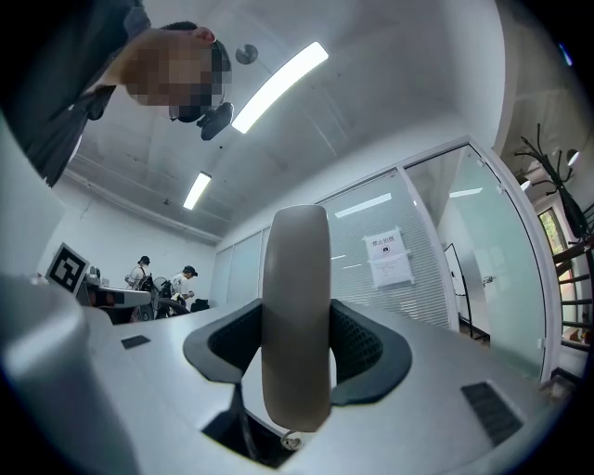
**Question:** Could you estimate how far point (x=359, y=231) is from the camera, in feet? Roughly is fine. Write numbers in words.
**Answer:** four feet

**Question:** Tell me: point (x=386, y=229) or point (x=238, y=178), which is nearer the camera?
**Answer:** point (x=386, y=229)

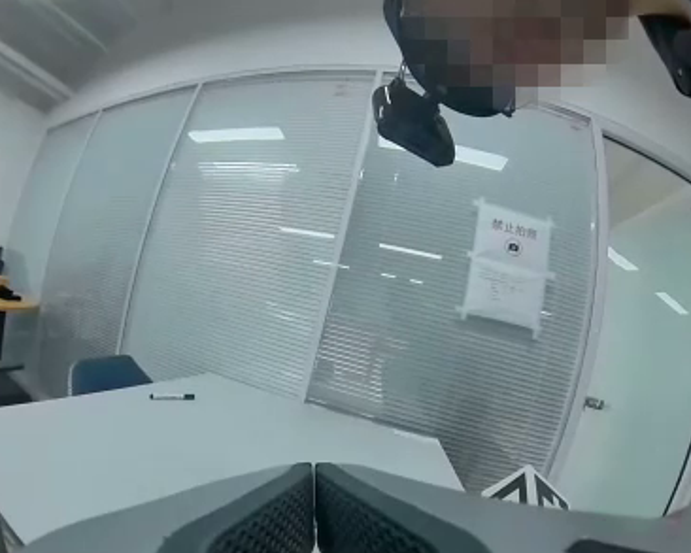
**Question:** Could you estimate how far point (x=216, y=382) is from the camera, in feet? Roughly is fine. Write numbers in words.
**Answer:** three feet

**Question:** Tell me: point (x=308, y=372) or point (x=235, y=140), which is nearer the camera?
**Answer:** point (x=308, y=372)

